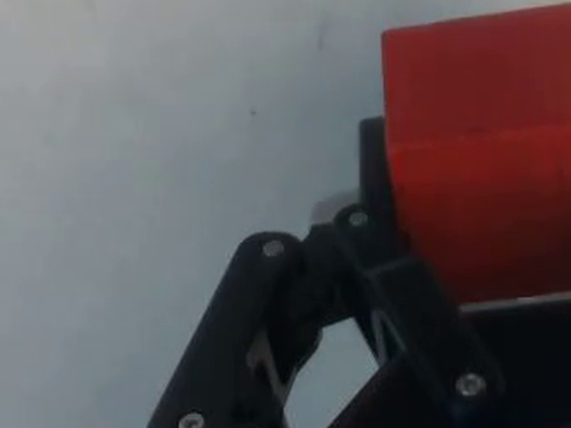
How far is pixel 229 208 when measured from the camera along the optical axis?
0.422 meters

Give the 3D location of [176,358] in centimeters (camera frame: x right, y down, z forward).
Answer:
(-5.0, 6.6, 47.9)

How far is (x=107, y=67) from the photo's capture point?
38.9 cm

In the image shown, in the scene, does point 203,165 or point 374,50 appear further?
point 203,165

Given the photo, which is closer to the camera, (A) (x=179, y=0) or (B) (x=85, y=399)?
(A) (x=179, y=0)

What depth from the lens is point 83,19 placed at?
37.9cm

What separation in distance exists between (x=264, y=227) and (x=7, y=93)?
108 millimetres

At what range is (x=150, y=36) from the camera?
37.9 cm

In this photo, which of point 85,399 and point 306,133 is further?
point 85,399

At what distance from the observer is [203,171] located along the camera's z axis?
0.412 m

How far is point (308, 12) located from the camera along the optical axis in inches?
14.36

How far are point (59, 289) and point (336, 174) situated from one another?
0.457 feet

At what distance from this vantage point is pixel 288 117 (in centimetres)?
39.2

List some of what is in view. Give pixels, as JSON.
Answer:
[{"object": "red block", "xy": [501, 150]}]

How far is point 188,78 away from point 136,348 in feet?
0.481

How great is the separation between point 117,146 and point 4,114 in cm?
4.3

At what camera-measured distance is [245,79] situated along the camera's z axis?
1.261ft

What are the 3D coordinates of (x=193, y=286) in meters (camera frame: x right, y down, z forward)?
(-0.039, 0.031, 0.450)
